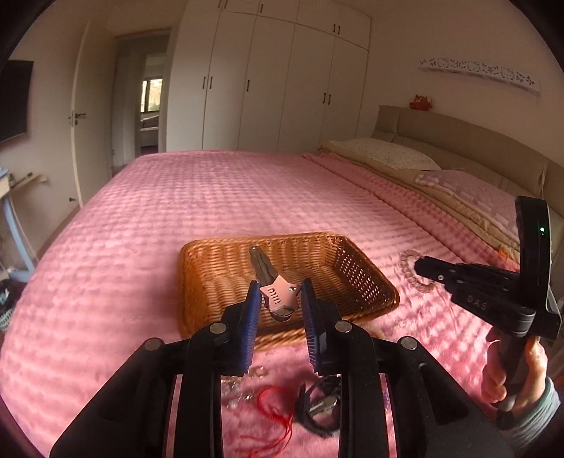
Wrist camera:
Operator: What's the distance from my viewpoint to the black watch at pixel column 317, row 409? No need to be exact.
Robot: about 18 cm
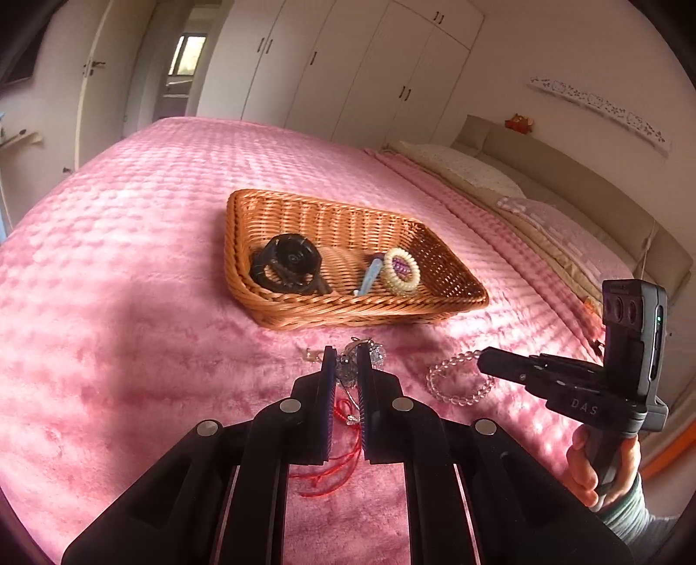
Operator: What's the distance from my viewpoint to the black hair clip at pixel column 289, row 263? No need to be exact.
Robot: about 26 cm
